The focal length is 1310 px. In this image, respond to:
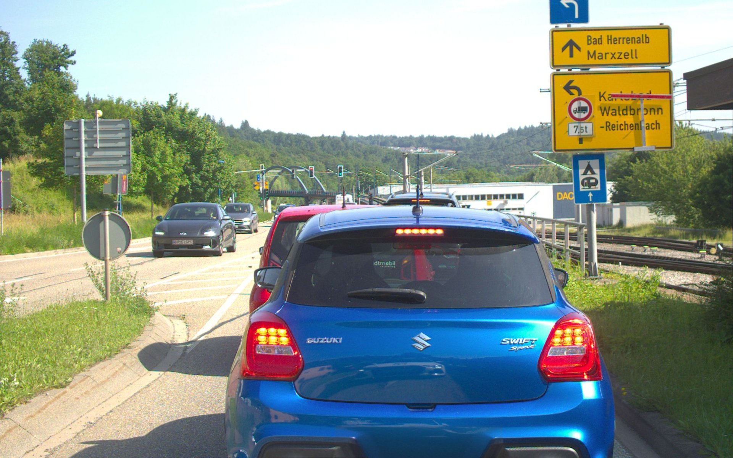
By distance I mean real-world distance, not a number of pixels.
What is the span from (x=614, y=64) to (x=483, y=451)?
1468 centimetres

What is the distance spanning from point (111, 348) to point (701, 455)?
6017mm

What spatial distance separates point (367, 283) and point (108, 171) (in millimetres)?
55055

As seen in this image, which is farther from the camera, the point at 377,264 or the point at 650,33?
the point at 650,33

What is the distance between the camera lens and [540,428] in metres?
5.44

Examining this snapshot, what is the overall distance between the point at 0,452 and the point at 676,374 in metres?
4.98

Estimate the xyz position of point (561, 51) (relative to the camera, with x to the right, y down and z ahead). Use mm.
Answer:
(2936, -2559, 19456)

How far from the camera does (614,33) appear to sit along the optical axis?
19402 mm

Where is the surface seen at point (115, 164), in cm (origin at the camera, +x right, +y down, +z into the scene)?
(-1148, -277, 6054)

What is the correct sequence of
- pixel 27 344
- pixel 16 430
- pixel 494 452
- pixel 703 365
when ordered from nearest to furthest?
pixel 494 452
pixel 16 430
pixel 703 365
pixel 27 344

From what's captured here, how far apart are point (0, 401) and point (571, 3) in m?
12.9

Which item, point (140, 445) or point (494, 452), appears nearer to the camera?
point (494, 452)

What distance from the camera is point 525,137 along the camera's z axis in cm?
1943

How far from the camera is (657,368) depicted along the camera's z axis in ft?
33.4

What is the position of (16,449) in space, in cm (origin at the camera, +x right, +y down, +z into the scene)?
(-206, 132, 774)

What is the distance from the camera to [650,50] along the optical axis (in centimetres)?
1933

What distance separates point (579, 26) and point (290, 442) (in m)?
14.9

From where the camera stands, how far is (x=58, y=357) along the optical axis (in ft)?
35.4

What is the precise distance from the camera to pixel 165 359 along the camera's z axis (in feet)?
40.2

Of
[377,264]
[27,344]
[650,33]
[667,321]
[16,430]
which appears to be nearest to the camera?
[377,264]

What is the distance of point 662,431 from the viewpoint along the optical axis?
26.6ft

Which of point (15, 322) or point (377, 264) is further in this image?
point (15, 322)

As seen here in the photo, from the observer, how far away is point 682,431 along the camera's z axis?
8090mm
